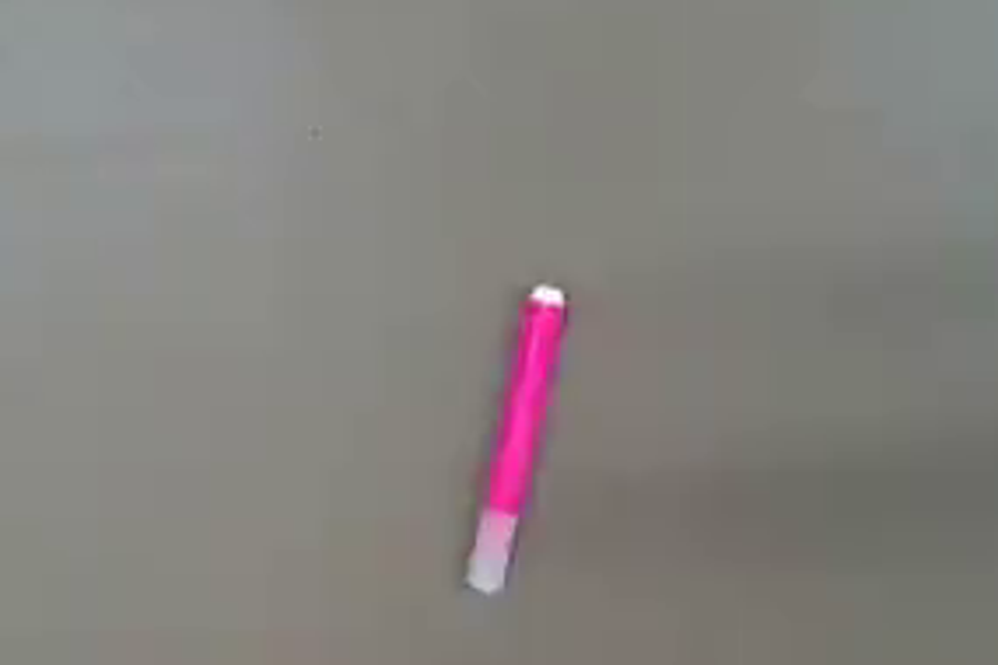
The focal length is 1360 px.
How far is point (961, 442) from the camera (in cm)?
57.4
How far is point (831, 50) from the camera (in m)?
0.55
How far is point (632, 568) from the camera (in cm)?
58.8
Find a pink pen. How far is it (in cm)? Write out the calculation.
Location: (544, 309)
Endpoints: (484, 593), (551, 288)
Size in pixels = √((551 - 484)² + (593 - 288)²) = 312 px
Actual size ≈ 13.3 cm
Distance = focal length · actual size / size in pixels = 1360 · 13.3 / 312 = 58.0 cm
